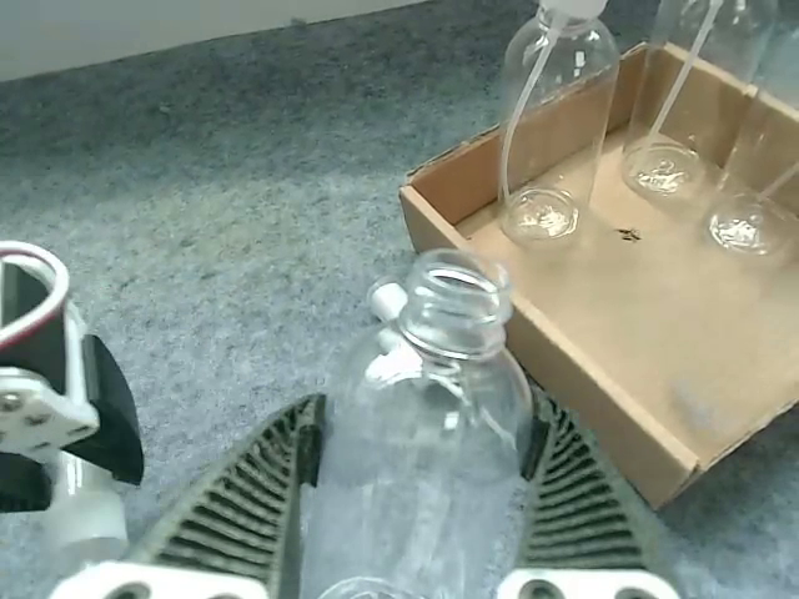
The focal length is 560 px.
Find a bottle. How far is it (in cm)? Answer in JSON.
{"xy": [562, 55], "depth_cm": 19.4}
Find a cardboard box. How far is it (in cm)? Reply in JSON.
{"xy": [664, 336], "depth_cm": 23.0}
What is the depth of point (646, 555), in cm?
8.0
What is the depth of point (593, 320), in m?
0.238
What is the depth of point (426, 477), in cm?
11.2
